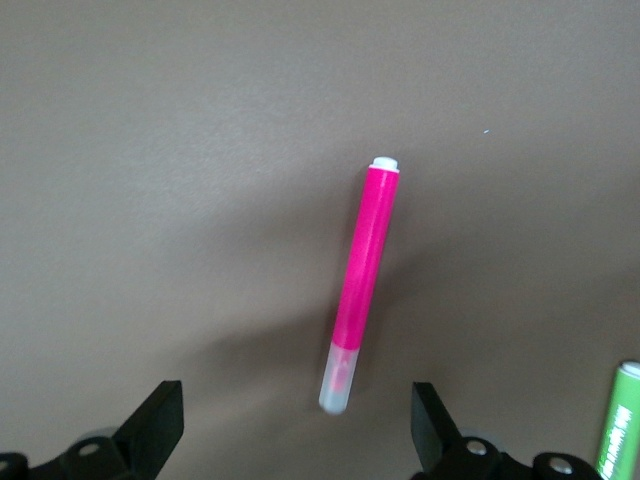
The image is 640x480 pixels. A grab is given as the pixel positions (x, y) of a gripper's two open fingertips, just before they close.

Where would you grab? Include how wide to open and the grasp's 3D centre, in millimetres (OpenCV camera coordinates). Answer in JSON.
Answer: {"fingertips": [[318, 284], [391, 296]], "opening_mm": 37, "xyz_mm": [16, 23, 192]}

